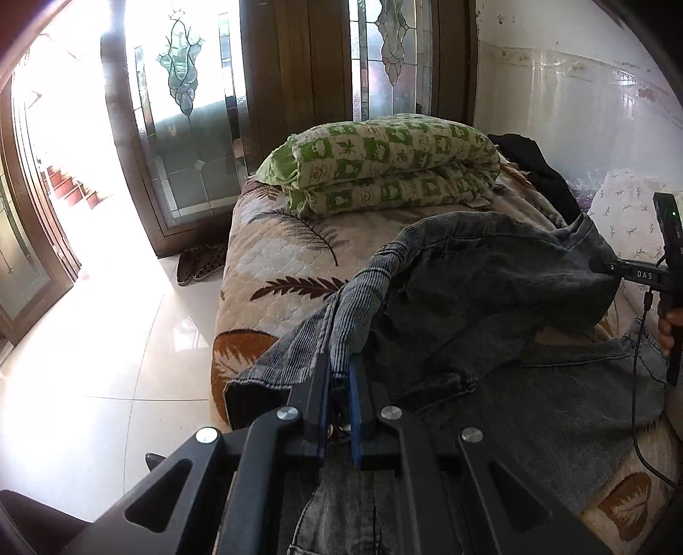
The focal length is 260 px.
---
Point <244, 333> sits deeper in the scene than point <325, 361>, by 17.8 cm.
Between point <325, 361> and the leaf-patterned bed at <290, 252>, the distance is 28.7 cm.
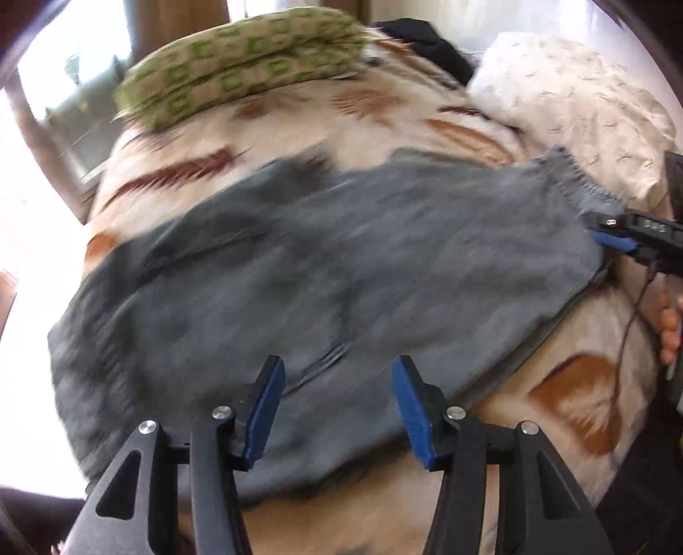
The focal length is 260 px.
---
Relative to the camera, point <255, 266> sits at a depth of 16.3 cm.
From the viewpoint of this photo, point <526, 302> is 17.4 cm away.
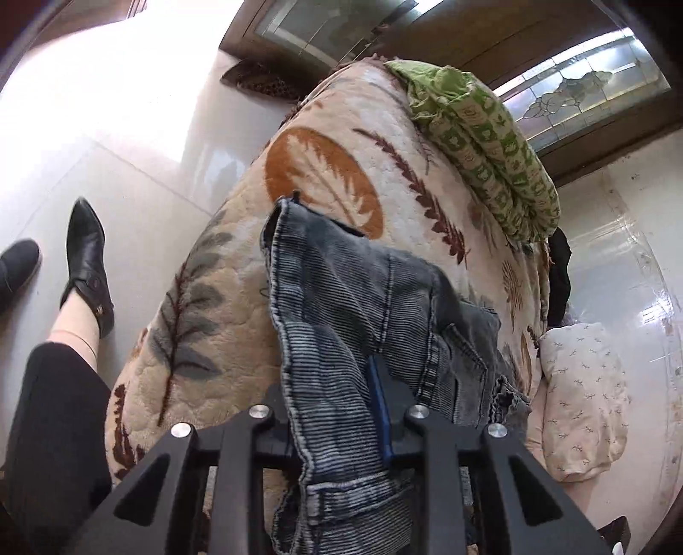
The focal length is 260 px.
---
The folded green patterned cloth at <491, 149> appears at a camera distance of 33.8 cm.
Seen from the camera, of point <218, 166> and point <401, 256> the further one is point <218, 166>.
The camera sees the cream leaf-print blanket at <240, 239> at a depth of 16.1 cm.
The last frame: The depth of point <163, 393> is 11.2 cm.
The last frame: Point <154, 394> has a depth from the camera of 11.0 cm.
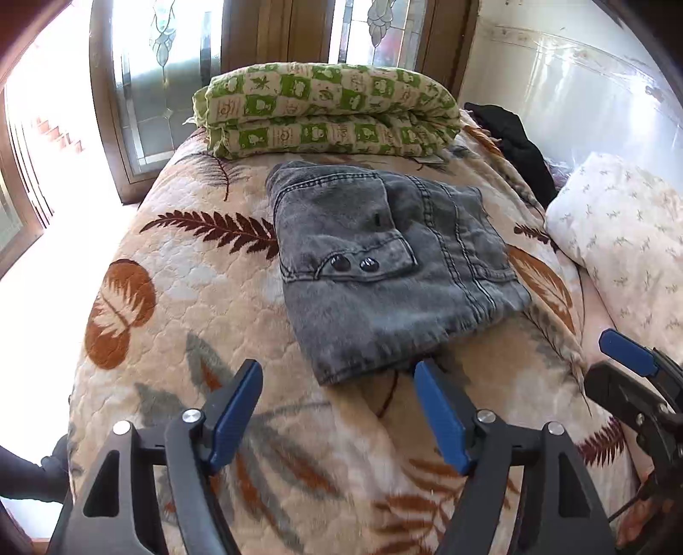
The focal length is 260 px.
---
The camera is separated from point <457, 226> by 23.7 cm.
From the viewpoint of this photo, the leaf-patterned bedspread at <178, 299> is 20.2 cm away.
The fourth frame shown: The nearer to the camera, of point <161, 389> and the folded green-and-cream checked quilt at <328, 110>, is point <161, 389>.
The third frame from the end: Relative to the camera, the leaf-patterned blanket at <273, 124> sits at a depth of 29.5 cm.
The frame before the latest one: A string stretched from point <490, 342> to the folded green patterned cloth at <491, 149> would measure 32.9 cm.
